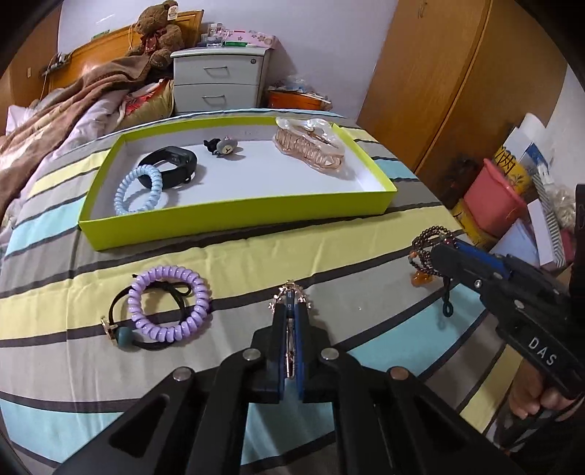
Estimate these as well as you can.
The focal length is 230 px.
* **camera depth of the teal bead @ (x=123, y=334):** 0.100 meters
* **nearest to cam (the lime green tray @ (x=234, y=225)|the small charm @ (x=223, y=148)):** The lime green tray
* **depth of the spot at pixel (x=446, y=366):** 0.133 meters
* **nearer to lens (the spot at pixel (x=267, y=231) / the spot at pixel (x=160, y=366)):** The spot at pixel (x=160, y=366)
